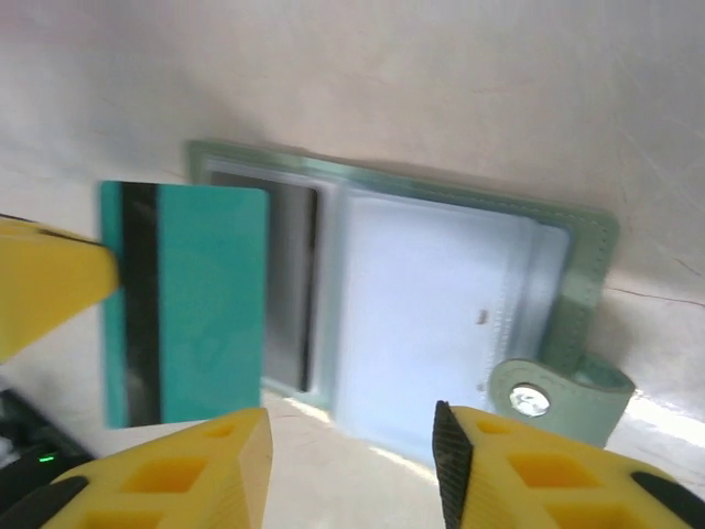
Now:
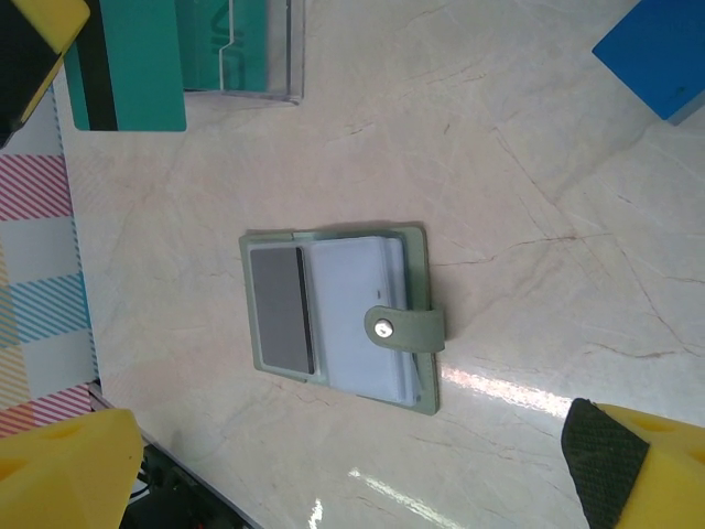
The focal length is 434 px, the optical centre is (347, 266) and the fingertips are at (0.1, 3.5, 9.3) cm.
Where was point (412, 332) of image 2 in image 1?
[588, 421]
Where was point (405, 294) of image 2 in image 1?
[543, 333]
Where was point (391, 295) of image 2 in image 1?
[513, 329]
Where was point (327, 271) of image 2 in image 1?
[378, 250]
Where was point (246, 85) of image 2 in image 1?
out of view
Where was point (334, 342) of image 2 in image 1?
[361, 361]
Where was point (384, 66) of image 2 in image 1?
out of view
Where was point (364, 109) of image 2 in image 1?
out of view
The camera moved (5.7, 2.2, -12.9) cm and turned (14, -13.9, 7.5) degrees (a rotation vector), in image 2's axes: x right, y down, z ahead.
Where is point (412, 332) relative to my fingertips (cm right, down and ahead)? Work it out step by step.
Same point in image 1: (588, 421)
Lens distortion: small
Without the rotation = (588, 421) rotated by (-14, 13.9, -7.5) degrees = (838, 552)
Parallax in x = 838 - 412 = 426 px
Pixels from centre = 838 - 347 = 491 px
Depth = (focal length * move right - pixels from centre * move ahead) / parallax = (434 * 5.7 - 491 * (-12.9)) / 426 = (2473.8 - (-6333.9)) / 426 = 8807.7 / 426 = 20.7 cm
Right of the camera = (x - centre x) * depth / focal length = (412 - 347) * 20.7 / 434 = 3.1 cm
Down from the camera = (y - centre y) * depth / focal length = (332 - 266) * 20.7 / 434 = 3.1 cm
From the fingertips = (right, down, depth) - fingertips = (3.1, 3.1, 20.7) - (0.1, 3.5, 9.3) = (3.0, -0.4, 11.4) cm
Between the fingers? no
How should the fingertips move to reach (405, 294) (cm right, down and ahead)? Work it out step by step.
Same point in image 1: (543, 333)
Lens distortion: small
Without the rotation = (543, 333) rotated by (-14, 13.9, -7.5) degrees = (727, 429)
Parallax in x = 727 - 405 = 322 px
Pixels from centre = 727 - 347 = 380 px
Depth = (focal length * move right - pixels from centre * move ahead) / parallax = (434 * 5.7 - 380 * (-12.9)) / 322 = (2473.8 - (-4902)) / 322 = 7375.8 / 322 = 22.9 cm
Right of the camera = (x - centre x) * depth / focal length = (405 - 347) * 22.9 / 434 = 3.1 cm
Down from the camera = (y - centre y) * depth / focal length = (294 - 266) * 22.9 / 434 = 1.5 cm
From the fingertips = (right, down, depth) - fingertips = (3.1, 1.5, 22.9) - (0.1, 3.5, 9.3) = (3.0, -2.0, 13.6) cm
Between the fingers? no
